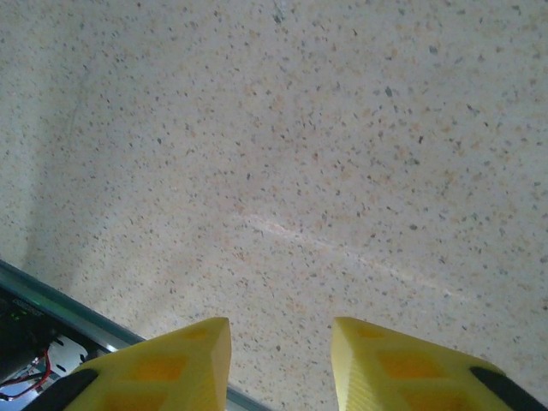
farther from camera: point (250, 271) than the metal rail at (51, 309)? -> No
How much distance separates the camera from point (366, 147), in cm? Tell me briefly. -> Estimated at 18.4 centimeters.
Estimate the camera's range to point (336, 244). Answer in cm. Tell me briefly. -> Close to 20.8 centimeters.
Point (238, 44) is how far from the camera, in cm? Tell me briefly. -> Approximately 19.4 centimeters.
